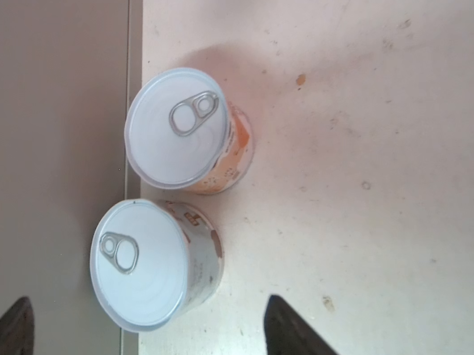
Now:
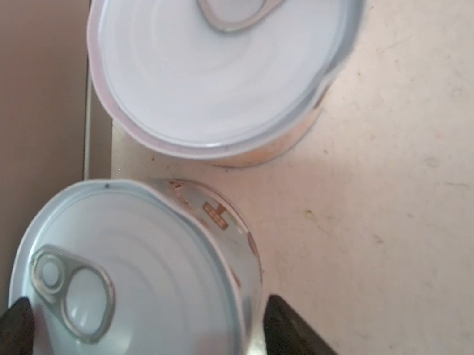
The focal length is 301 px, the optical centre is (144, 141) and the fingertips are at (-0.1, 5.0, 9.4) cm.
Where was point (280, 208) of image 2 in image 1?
[231, 217]
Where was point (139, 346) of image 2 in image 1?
[149, 273]
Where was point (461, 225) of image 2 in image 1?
[317, 222]
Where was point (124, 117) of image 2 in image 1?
[140, 171]
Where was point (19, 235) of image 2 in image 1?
[94, 228]
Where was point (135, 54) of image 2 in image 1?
[145, 143]
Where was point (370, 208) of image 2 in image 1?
[275, 214]
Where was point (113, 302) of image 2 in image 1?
[137, 254]
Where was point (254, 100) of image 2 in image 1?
[192, 164]
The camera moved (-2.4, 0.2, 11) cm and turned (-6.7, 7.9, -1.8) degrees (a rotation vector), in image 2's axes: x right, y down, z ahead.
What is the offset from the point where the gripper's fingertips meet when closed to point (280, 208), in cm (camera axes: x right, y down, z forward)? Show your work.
In image 1: (231, 217)
Lens distortion: small
Without the rotation = (231, 217) rotated by (6.7, -7.9, 1.8) degrees = (184, 181)
Parallax in x = 184 - 280 = -96 px
Pixels from centre = 184 - 144 = 40 px
Depth = (focal length * move right - pixels from centre * move ahead) / parallax = (301 * (-2.4) - 40 * 11) / (-96) = (-722.4 - 440) / (-96) = -1162.4 / (-96) = 12.1 cm
Right of the camera: about 5.5 cm
Down from the camera: about 2.5 cm
From the fingertips = (right, down, depth) - fingertips = (5.5, 2.5, 12.1) - (-0.1, 5.0, 9.4) = (5.6, -2.5, 2.7) cm
Between the fingers? no
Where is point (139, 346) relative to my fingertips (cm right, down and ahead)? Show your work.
In image 1: (149, 273)
Lens distortion: small
Without the rotation = (149, 273) rotated by (6.7, -7.9, 1.8) degrees = (104, 233)
Parallax in y = 233 - 346 = -113 px
Pixels from centre = 233 - 141 = 92 px
Depth = (focal length * move down - pixels from centre * move ahead) / parallax = (301 * 0.2 - 92 * 11) / (-113) = (60.2 - 1012) / (-113) = -951.8 / (-113) = 8.4 cm
Right of the camera: about -0.1 cm
Down from the camera: about 5.4 cm
From the fingertips = (right, down, depth) - fingertips = (-0.1, 5.4, 8.4) - (-0.1, 5.0, 9.4) = (0.0, 0.4, -1.0) cm
Between the fingers? yes
